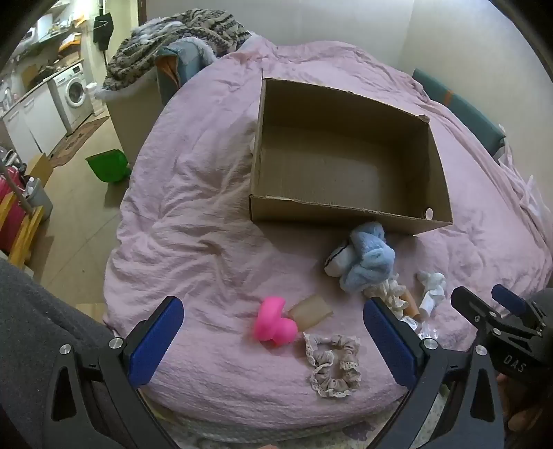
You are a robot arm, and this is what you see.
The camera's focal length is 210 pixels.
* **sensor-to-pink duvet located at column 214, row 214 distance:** 28cm.
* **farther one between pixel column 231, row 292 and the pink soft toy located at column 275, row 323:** Pixel column 231, row 292.
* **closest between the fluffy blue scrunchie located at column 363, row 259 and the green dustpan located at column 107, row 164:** The fluffy blue scrunchie.
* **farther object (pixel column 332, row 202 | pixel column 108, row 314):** Pixel column 332, row 202.
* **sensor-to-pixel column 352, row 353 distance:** 18cm.
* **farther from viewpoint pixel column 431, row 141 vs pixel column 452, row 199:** Pixel column 452, row 199.
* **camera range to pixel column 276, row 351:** 19cm.
